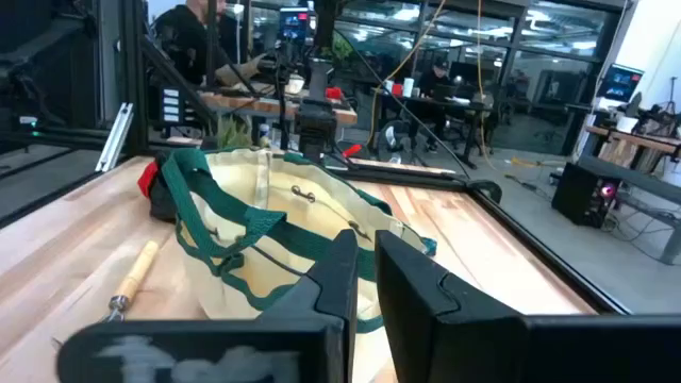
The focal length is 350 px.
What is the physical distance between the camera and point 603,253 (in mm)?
2588

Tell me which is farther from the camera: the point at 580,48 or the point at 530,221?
the point at 580,48

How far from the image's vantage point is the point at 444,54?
4.363 m

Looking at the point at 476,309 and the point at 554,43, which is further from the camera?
the point at 554,43

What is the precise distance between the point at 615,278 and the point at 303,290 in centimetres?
291.4

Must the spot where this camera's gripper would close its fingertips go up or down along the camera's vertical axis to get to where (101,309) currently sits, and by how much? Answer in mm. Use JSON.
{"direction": "down", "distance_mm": 92}

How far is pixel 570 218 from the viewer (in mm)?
3141

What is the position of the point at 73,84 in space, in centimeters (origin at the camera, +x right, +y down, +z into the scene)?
(-234.7, -92.8, 305.0)

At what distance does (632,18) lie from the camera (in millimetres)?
4032

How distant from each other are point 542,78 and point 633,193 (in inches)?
79.39

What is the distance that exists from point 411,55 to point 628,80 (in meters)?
2.230

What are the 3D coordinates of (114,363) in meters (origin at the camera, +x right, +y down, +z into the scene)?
(-0.023, 0.017, 0.035)

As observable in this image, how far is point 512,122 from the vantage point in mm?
4622

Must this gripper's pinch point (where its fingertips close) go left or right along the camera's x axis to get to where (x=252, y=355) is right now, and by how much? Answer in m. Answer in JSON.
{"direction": "left", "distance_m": 0.019}

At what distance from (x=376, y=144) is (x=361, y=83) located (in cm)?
84.5

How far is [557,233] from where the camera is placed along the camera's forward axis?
9.254ft

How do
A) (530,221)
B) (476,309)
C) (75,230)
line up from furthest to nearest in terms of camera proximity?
(530,221) > (75,230) > (476,309)

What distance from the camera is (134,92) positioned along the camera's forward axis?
67.8 centimetres

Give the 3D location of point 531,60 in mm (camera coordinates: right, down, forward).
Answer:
(2468, -1654, 4414)

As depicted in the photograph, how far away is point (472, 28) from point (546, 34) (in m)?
0.951

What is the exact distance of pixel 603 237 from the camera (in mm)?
2873

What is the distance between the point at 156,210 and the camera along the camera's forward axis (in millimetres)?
479

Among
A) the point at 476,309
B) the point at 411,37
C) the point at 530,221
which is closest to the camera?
the point at 476,309

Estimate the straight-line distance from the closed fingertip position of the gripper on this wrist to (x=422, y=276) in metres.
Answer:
0.036

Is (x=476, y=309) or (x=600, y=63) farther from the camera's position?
(x=600, y=63)

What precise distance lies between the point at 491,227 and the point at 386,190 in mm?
213

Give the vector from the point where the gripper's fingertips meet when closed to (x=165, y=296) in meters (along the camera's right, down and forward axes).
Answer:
(-0.183, 0.088, 0.236)
